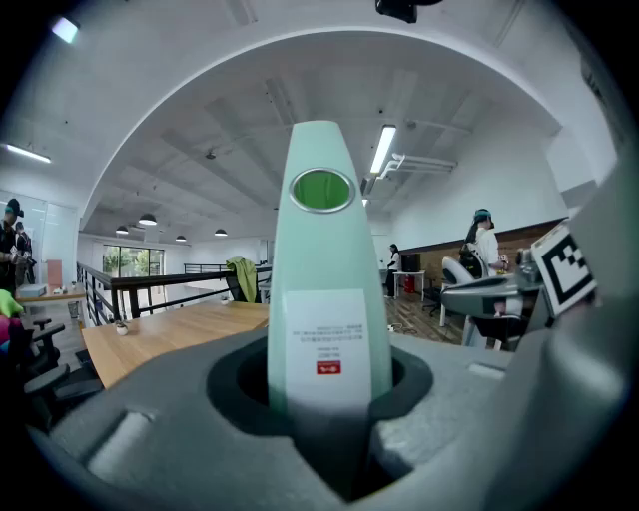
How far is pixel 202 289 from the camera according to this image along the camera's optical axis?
19.602ft

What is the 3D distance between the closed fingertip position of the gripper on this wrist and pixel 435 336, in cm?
260.2

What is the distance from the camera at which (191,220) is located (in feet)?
19.538

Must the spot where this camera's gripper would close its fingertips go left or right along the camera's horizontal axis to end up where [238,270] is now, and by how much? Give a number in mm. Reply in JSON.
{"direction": "left", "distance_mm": 959}

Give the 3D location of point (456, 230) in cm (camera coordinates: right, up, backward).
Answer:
(276.3, 42.9, -235.4)

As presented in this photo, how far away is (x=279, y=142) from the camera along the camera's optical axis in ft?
8.856

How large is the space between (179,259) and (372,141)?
30.605ft

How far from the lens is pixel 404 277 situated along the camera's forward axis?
15.113 feet

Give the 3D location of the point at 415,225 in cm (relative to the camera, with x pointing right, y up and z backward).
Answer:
(293.8, 79.6, -401.4)

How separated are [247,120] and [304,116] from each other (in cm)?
105.1

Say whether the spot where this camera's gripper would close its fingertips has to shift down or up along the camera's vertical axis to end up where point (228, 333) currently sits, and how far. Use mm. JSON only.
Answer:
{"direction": "down", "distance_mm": 379}

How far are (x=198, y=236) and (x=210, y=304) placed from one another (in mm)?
7437

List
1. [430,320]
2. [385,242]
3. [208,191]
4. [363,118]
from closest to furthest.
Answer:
[363,118] → [430,320] → [208,191] → [385,242]

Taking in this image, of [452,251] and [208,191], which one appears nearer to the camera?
[452,251]

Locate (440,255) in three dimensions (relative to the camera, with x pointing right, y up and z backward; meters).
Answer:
(2.884, -0.104, -2.958)

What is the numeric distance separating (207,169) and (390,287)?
6.096 m

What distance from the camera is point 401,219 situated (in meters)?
4.885

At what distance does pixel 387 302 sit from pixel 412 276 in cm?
154.3

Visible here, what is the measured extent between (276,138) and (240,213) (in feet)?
15.709

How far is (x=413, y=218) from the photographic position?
13.362ft

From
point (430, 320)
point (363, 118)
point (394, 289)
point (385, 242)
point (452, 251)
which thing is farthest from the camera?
point (385, 242)

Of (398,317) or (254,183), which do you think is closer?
(398,317)

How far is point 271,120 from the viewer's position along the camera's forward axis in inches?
81.76

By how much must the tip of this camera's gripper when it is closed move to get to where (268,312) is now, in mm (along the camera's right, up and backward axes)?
(-373, -400, -929)

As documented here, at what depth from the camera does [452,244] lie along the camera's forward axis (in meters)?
2.507

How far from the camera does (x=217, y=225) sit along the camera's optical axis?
6.483 m
